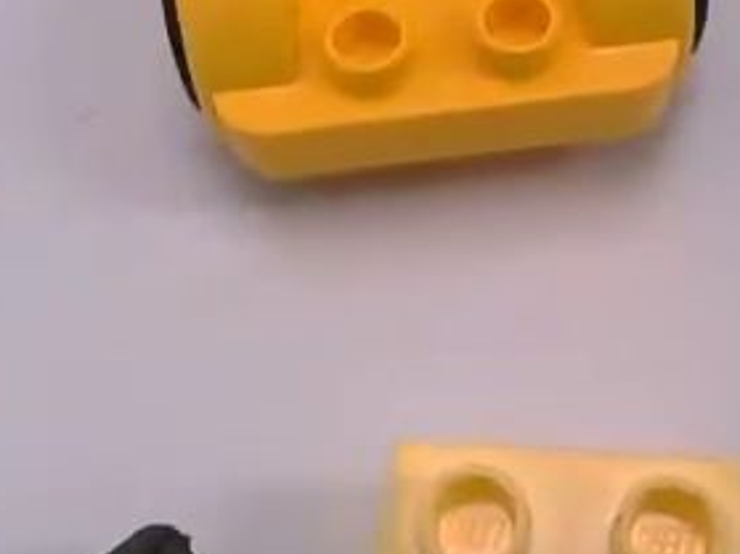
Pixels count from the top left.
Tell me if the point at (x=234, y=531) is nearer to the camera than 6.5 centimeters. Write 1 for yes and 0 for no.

0

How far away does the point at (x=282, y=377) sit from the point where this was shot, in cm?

12.0 centimeters

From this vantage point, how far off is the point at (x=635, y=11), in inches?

4.2 inches

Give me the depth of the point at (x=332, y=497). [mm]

113 millimeters

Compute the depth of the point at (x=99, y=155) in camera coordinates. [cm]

13.7 centimeters

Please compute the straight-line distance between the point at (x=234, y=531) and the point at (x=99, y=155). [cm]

5.2 centimeters

